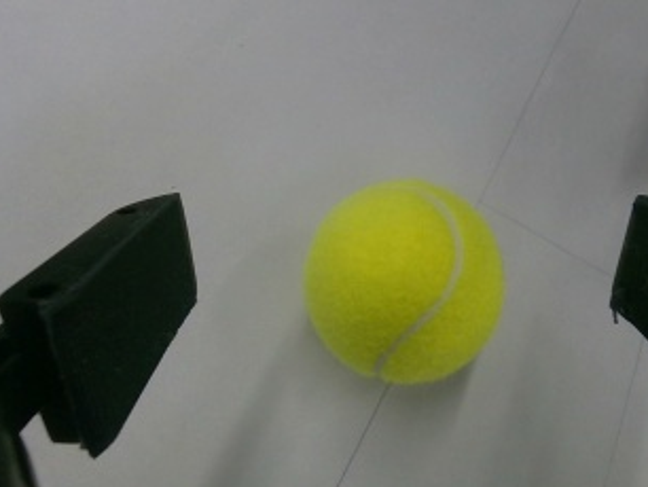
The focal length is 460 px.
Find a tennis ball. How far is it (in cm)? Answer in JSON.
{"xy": [403, 261], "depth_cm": 12.7}
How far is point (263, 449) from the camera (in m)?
0.161
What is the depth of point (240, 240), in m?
0.189
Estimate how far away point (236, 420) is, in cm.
16.3
